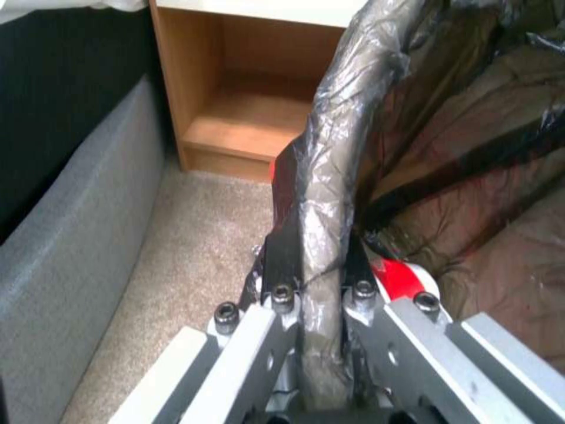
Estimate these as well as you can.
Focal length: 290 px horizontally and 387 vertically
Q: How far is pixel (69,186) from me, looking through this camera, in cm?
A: around 37.1 centimeters
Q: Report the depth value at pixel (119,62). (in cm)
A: around 45.7 centimeters
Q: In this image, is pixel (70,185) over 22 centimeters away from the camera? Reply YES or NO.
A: YES
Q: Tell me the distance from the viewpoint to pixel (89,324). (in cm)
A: around 41.7 centimeters
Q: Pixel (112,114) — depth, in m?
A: around 0.454 meters
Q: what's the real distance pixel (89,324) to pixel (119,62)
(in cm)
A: around 30.5 centimeters
